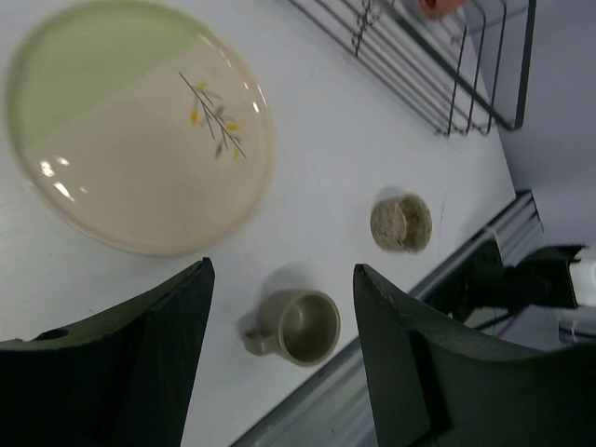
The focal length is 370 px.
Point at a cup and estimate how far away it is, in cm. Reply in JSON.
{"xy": [296, 328], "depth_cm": 35.9}
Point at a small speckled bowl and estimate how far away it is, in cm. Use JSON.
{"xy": [400, 221], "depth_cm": 46.7}
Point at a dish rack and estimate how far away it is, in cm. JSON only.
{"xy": [445, 88], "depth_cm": 55.3}
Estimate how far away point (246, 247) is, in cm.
34.5
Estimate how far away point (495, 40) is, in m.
0.605
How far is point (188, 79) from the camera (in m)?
0.319
